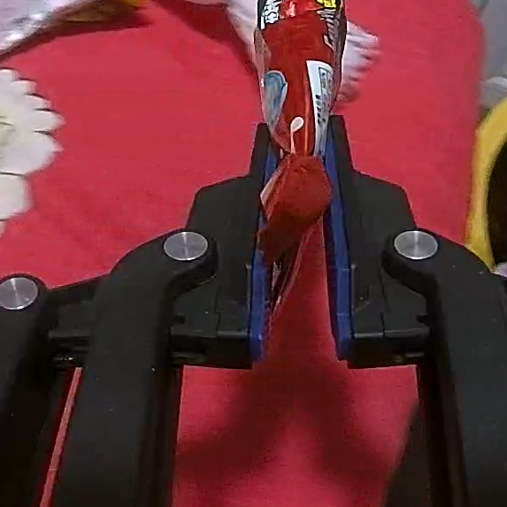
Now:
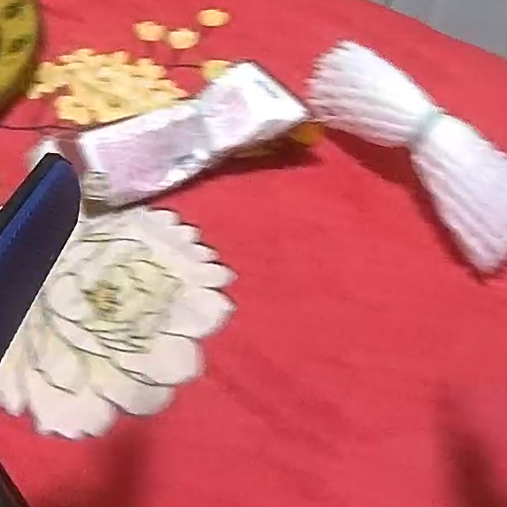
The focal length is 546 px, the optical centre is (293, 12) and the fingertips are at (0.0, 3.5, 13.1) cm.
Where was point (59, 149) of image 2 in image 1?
out of view
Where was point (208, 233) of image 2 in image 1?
[43, 85]
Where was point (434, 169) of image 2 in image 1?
[246, 18]
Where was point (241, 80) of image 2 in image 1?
out of view
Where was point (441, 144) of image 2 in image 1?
out of view
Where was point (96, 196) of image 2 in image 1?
out of view
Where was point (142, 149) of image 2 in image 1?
out of view
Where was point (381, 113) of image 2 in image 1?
out of view
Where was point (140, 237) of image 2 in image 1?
out of view
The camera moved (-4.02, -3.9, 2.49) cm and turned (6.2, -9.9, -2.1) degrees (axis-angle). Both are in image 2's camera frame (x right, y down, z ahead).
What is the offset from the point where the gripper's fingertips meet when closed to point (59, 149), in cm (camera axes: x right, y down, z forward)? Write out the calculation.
Same point in image 1: out of view, so can't triangulate
Depth ≈ 21.8 cm
Right of the camera ≈ -10.2 cm
Down from the camera ≈ 6.0 cm
Offset = (right, down, depth) − fingertips = (-10.2, 6.0, 21.8) − (0.0, 3.5, 13.1) = (-10.2, 2.5, 8.7) cm
Is that point where the fingertips would close? no
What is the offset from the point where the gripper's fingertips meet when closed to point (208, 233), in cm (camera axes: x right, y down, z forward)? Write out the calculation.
Same point in image 1: (43, 85)
Lens distortion: too large to triangulate
Depth ≈ 22.0 cm
Right of the camera ≈ -3.6 cm
Down from the camera ≈ 9.5 cm
Offset = (right, down, depth) − fingertips = (-3.6, 9.5, 22.0) − (0.0, 3.5, 13.1) = (-3.6, 6.0, 8.9) cm
Is that point where the fingertips would close? no
